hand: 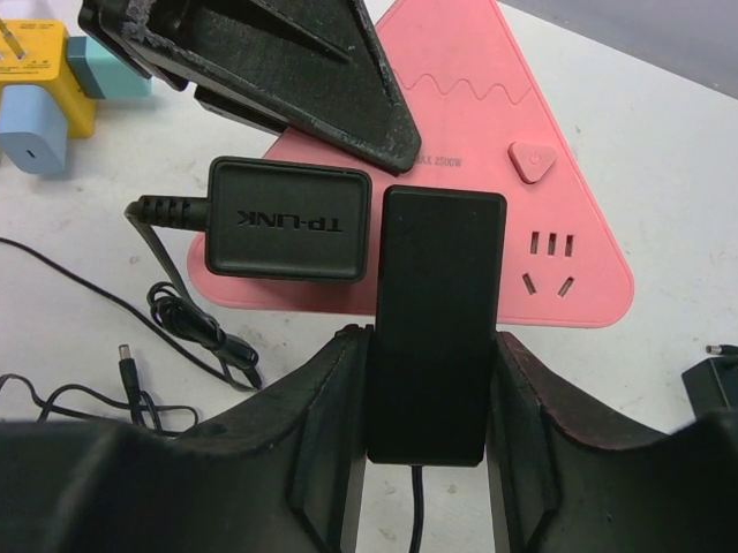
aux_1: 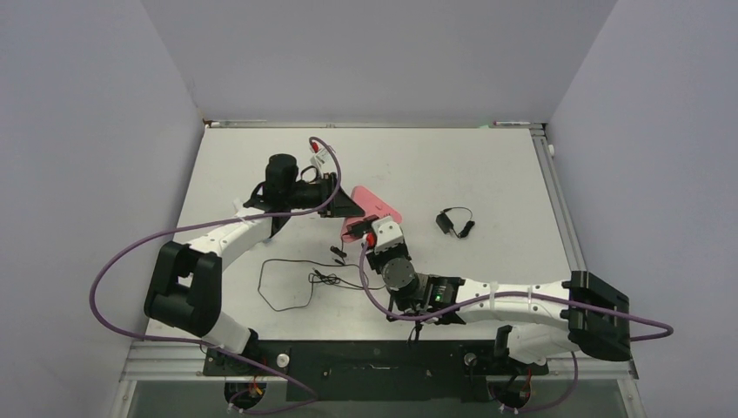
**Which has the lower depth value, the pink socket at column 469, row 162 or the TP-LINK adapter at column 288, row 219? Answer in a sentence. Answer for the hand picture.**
Checking the pink socket at column 469, row 162 against the TP-LINK adapter at column 288, row 219, the one with less depth is the TP-LINK adapter.

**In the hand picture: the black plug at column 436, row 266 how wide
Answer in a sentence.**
A gripper closing on the black plug at column 436, row 266 needs an opening of about 2.9 cm.

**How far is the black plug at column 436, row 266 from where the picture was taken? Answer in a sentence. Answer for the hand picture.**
Relative to the camera, the black plug at column 436, row 266 sits at a depth of 12.1 cm.

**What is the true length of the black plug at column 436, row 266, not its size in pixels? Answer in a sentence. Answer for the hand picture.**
A ruler laid along the black plug at column 436, row 266 would read about 6.9 cm.

